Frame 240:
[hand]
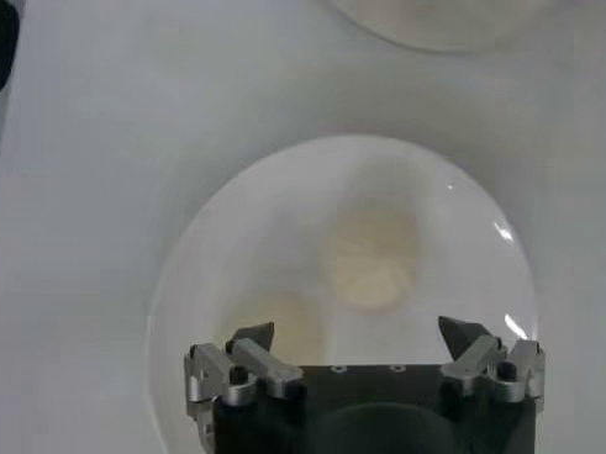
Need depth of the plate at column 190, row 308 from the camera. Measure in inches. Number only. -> 11.8
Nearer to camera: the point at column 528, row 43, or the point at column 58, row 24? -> point at column 58, row 24
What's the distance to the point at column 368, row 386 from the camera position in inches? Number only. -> 5.8
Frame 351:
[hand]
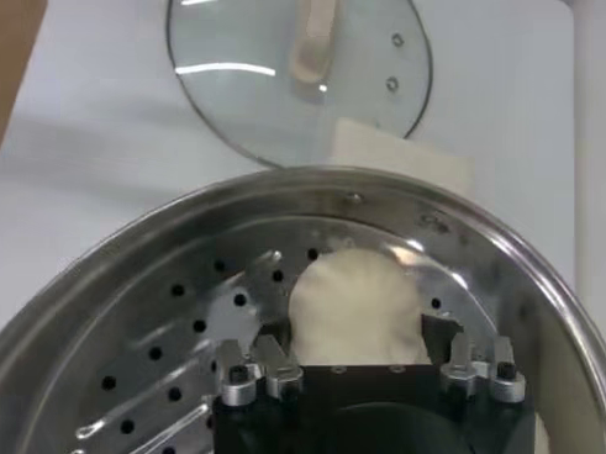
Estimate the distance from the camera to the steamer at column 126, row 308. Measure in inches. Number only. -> 8.4
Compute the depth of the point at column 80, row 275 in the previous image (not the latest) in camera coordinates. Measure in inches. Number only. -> 11.6
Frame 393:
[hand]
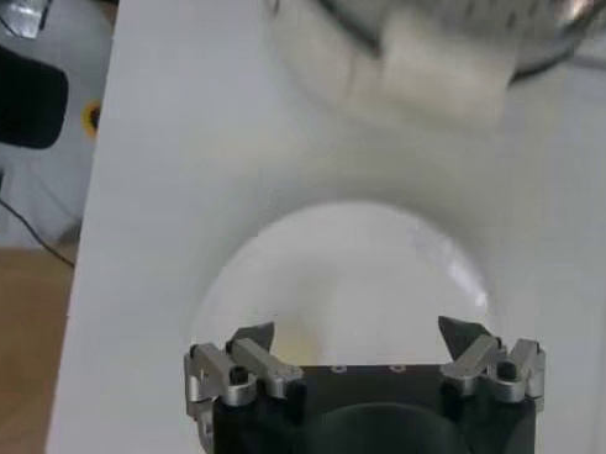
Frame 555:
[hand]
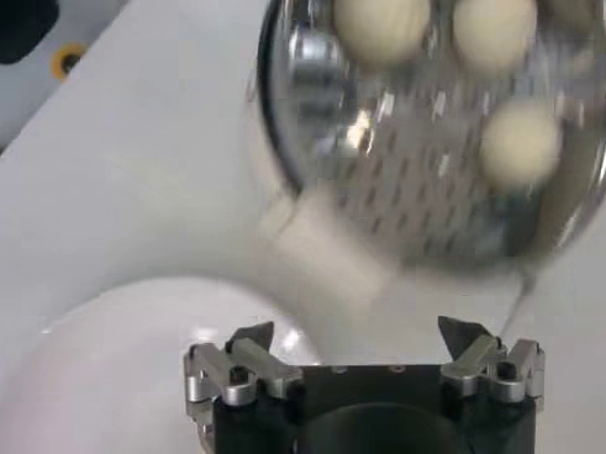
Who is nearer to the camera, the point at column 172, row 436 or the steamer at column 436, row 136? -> steamer at column 436, row 136
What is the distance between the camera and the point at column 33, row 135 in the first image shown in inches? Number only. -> 11.5
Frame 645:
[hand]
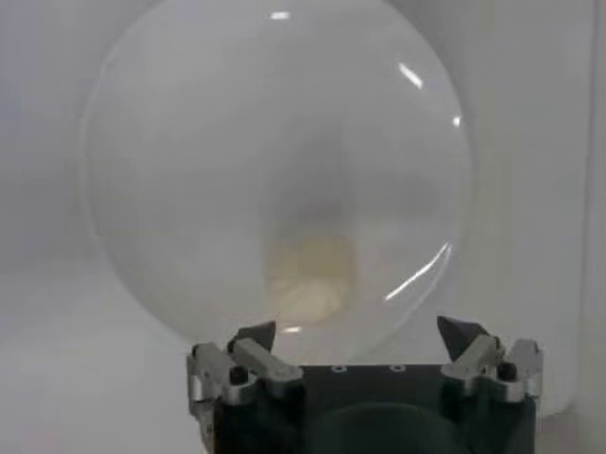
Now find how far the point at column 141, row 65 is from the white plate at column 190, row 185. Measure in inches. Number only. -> 3.6
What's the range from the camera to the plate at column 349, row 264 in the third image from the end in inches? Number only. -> 16.3
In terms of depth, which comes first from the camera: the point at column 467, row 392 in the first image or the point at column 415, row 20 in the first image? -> point at column 467, row 392 in the first image
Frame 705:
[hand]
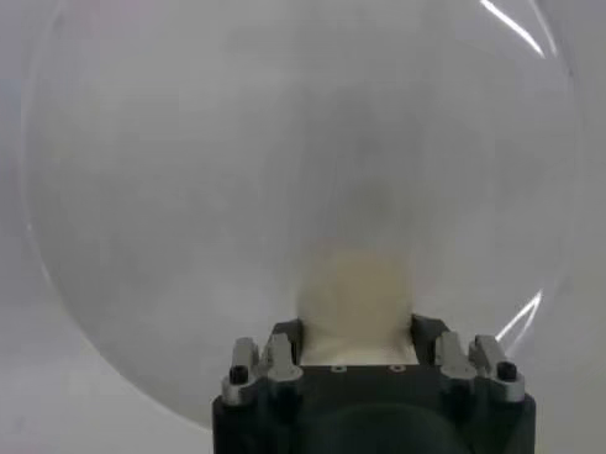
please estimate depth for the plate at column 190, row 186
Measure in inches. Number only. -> 9.2
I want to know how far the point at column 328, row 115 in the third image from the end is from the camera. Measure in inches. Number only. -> 12.5
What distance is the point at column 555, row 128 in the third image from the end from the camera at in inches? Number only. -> 12.6
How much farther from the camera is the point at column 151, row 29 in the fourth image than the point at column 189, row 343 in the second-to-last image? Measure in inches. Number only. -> 3.0
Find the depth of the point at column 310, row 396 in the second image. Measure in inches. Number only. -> 5.7
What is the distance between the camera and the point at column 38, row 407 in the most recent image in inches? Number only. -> 9.4
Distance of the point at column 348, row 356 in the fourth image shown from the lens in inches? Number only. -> 19.0
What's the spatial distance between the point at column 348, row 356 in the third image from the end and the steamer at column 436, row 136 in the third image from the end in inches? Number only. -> 11.0
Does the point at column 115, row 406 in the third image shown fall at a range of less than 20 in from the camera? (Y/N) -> Y
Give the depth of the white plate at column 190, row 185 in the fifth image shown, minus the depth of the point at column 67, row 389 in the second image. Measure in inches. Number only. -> 5.2
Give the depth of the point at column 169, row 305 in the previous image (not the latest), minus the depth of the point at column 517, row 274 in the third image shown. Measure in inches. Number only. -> -4.4
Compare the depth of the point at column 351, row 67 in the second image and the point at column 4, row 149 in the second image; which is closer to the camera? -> point at column 4, row 149 in the second image
